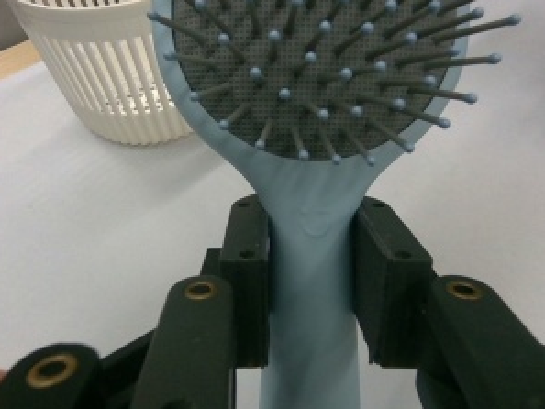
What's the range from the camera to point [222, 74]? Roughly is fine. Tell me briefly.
The distance from the camera to point [222, 74] is 3 in.
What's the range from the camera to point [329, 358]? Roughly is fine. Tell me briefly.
The distance from the camera to point [329, 358] is 4 in.
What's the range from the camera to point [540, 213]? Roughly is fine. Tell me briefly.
The distance from the camera to point [540, 213] is 9 in.
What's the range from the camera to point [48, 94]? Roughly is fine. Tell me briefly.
The distance from the camera to point [48, 94] is 13 in.
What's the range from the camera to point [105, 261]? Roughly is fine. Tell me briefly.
The distance from the camera to point [105, 261] is 9 in.
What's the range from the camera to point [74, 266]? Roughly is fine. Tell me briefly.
The distance from the camera to point [74, 266] is 9 in.
